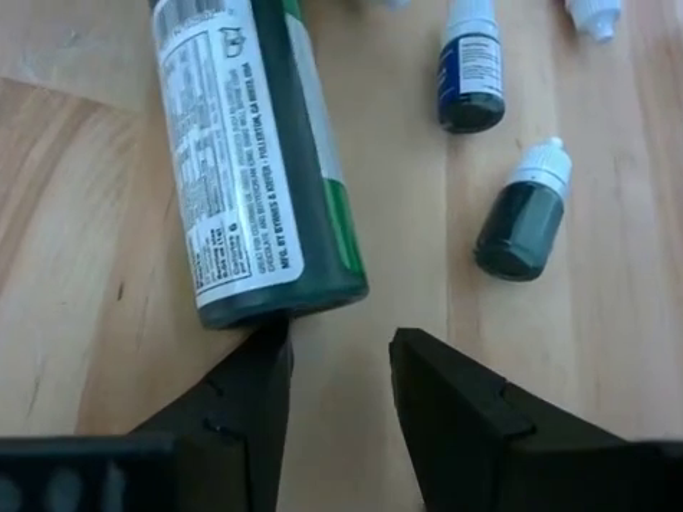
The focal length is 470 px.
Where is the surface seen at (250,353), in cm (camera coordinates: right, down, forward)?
(-1.7, 1.8, 8.4)

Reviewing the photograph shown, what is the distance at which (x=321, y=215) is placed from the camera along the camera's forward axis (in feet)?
0.27

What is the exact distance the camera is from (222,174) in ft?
0.27

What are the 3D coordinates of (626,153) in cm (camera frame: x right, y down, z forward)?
(10.4, -3.8, 18.1)

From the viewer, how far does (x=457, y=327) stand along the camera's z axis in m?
0.13

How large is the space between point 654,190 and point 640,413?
0.271 feet

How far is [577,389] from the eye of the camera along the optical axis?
143 millimetres

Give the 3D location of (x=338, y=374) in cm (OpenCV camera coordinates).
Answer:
(-0.1, 2.9, 11.3)

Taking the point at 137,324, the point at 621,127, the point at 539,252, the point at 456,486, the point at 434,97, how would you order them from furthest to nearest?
the point at 621,127
the point at 434,97
the point at 539,252
the point at 137,324
the point at 456,486

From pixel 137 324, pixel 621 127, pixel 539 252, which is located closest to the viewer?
pixel 137 324

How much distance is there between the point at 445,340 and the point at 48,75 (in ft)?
0.39

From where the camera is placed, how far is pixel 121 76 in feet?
0.36

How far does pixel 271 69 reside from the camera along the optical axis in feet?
0.28

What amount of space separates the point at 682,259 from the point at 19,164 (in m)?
0.21

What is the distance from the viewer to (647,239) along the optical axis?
0.17 metres

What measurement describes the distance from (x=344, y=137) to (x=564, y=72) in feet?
0.33

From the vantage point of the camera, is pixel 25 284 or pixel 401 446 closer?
pixel 25 284

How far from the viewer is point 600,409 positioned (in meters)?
0.14

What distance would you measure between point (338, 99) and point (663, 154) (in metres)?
0.14

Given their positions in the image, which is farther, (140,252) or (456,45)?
(456,45)

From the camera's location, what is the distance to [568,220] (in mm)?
159

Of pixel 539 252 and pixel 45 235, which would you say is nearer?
pixel 45 235

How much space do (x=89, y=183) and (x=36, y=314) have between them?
3.1 centimetres
